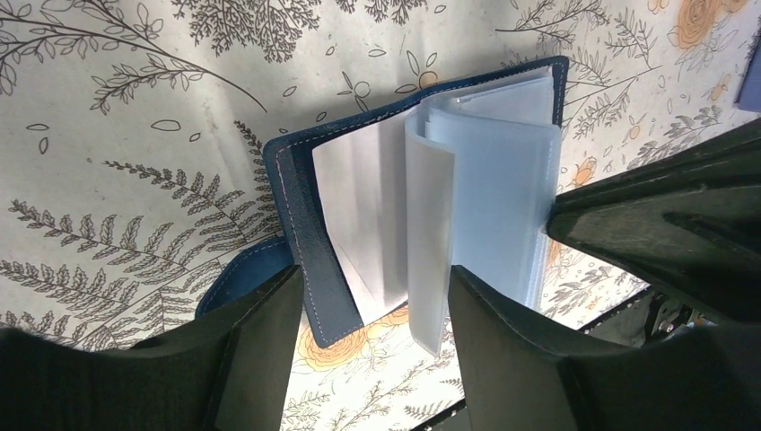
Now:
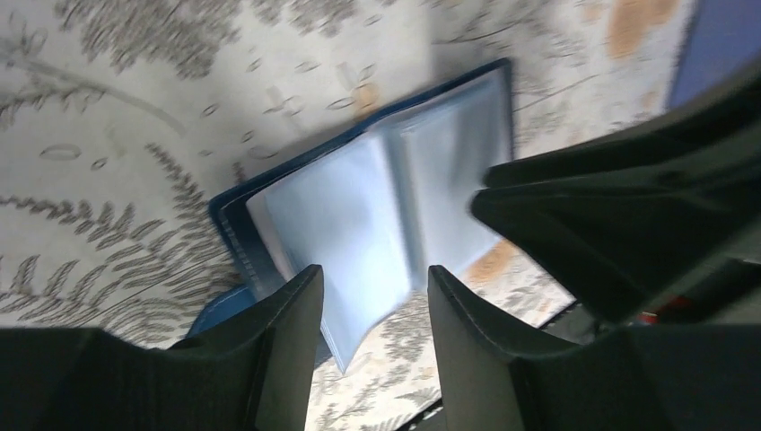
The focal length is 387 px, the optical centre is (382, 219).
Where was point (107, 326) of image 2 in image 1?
[191, 285]
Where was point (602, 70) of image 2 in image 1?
[668, 60]
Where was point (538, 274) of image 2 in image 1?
[589, 270]
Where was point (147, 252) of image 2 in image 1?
[228, 220]
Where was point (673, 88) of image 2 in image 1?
[747, 80]
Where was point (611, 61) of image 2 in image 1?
[679, 51]
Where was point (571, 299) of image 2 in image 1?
[621, 299]
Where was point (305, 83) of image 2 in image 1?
[375, 68]
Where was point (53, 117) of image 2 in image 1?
[163, 93]
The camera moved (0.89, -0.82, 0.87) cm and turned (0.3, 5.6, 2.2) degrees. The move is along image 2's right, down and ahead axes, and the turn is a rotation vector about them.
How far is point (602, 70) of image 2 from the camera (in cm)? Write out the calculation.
Same point in image 1: (668, 60)
Lens distortion: small
Without the rotation = (668, 60) rotated by (-0.3, -5.6, -2.2) degrees = (607, 63)
Shift in y = 63 - 70 = -7 px, too small to triangulate
Depth: about 24.6 cm
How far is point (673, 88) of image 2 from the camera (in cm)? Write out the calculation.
Same point in image 1: (747, 80)
Lens distortion: small
Without the rotation = (747, 80) rotated by (-0.3, -5.6, -2.2) degrees = (676, 81)
Shift in y = 81 - 88 = -7 px, too small to triangulate
Depth: about 30.6 cm
